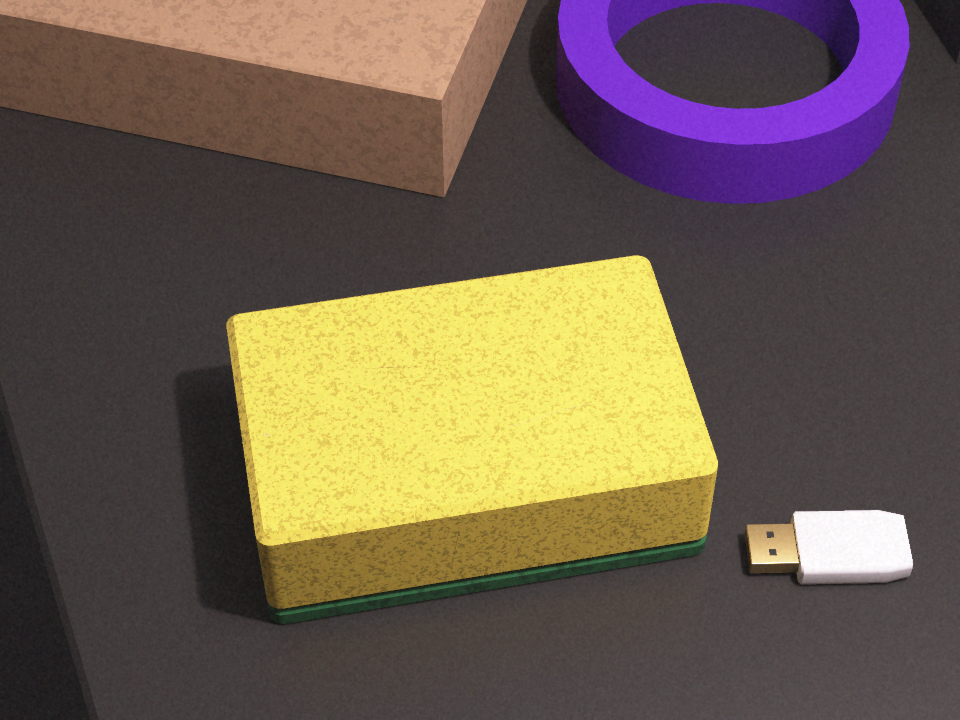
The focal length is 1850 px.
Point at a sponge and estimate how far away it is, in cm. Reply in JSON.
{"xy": [468, 437], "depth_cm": 44.4}
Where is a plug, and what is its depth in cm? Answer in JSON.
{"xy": [832, 547], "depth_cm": 45.9}
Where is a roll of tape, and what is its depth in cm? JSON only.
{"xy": [730, 138], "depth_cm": 52.8}
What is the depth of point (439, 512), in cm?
43.2
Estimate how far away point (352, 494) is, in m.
0.434
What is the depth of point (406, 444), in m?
0.443
